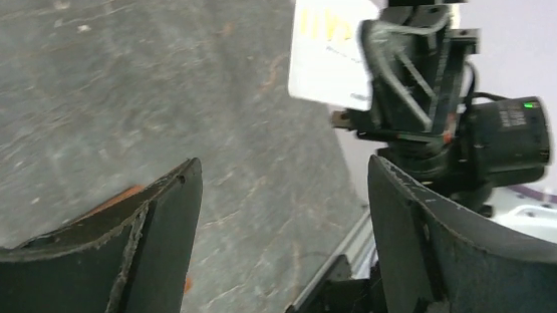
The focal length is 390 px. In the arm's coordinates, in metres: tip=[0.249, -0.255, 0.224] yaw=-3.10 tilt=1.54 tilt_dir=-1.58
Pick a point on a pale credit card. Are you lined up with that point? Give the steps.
Pale credit card: at (328, 69)
Going straight down, the gripper lands at: (0, 262)
Gap right in the picture ≈ -0.003 m
Gap up in the picture ≈ 0.037 m
Picture right, in the arm's axes = (cos(yaw), sin(yaw)) = (cos(-3.10), sin(-3.10)) = (-0.999, -0.042)
Picture up, in the arm's axes = (-sin(yaw), cos(yaw)) = (0.042, -0.999)
Move = gap right × picture right + gap up × picture up = -0.003 × (-0.999, -0.042) + 0.037 × (0.042, -0.999) = (0.005, -0.037) m
New position = tip + move = (0.249, -0.255) + (0.005, -0.037) = (0.254, -0.292) m
Length of the move = √(0.005² + (-0.037)²) = 0.037 m
Lined up (within 0.02 m)? 0.037 ≥ 0.02, so no
